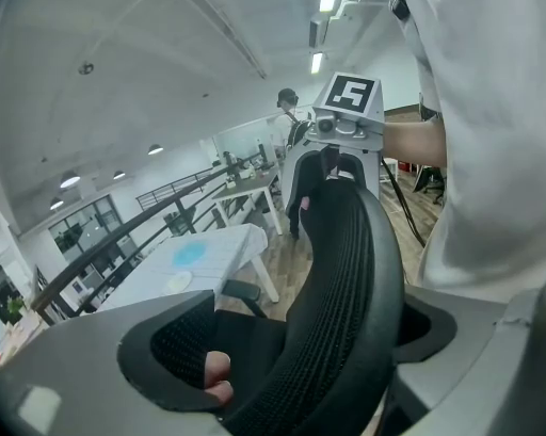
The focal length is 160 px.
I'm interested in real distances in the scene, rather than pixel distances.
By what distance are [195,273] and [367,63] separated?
546.3 centimetres

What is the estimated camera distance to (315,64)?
2.711 m

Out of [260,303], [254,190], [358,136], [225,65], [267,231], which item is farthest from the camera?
[225,65]

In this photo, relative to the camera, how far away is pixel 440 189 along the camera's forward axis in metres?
1.685

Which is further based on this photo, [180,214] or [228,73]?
[228,73]

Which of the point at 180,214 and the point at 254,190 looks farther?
the point at 254,190

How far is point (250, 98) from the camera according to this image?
4.437 m

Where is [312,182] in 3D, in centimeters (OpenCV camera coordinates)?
(5.8, -5.1, 22.5)

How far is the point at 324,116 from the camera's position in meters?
0.166

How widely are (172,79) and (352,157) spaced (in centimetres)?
470.5

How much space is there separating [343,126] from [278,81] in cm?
569.8

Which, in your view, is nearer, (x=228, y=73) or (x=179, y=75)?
(x=179, y=75)

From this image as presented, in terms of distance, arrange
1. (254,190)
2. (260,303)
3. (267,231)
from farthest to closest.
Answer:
(267,231) > (254,190) > (260,303)

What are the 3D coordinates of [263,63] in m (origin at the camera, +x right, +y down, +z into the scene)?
(-0.347, -3.982, 3.134)

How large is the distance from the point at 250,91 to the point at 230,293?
573.1cm

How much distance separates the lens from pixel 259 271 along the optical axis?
1.150 meters

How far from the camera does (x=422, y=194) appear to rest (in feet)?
5.948

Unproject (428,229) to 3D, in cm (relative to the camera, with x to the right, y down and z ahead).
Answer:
(166.6, 16.5, 129.6)

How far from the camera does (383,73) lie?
2.361 meters

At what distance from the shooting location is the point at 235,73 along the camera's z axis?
345.9 cm

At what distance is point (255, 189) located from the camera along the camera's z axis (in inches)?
77.33

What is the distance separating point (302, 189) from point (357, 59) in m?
5.518

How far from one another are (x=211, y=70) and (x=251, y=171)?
10.431 feet
